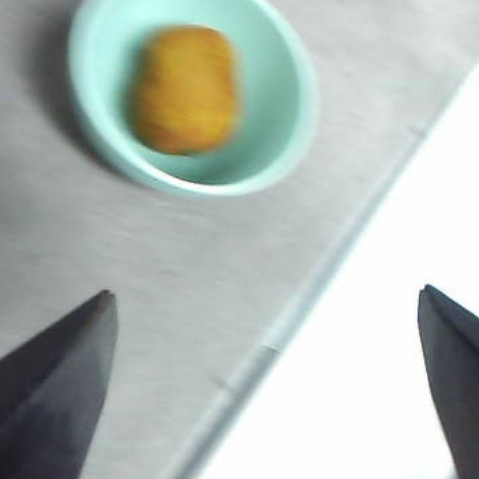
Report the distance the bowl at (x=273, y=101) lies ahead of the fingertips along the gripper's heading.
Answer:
about 221 millimeters
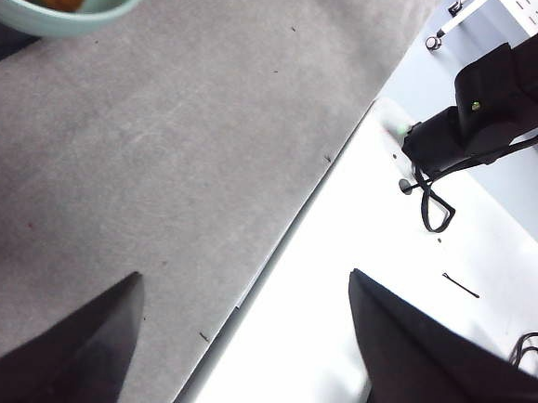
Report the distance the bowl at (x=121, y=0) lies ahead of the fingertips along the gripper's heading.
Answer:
about 208 millimeters
